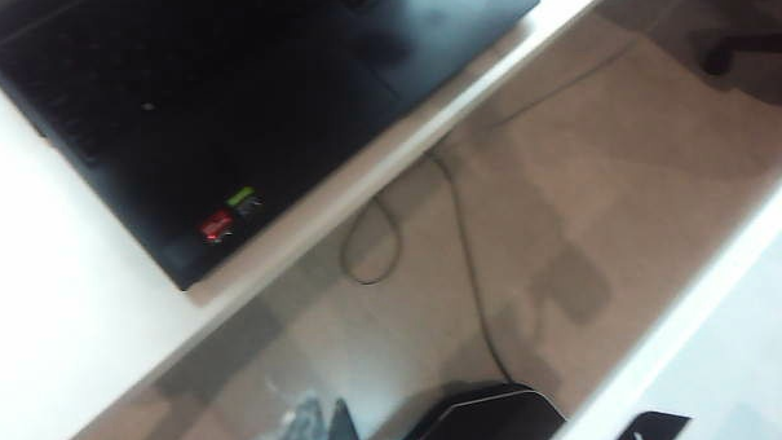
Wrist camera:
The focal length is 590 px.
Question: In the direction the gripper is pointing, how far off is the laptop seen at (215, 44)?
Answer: about 349 mm

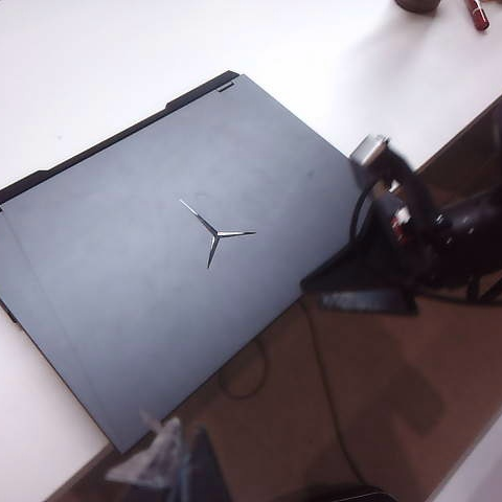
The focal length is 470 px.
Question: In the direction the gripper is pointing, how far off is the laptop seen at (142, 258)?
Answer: about 308 mm

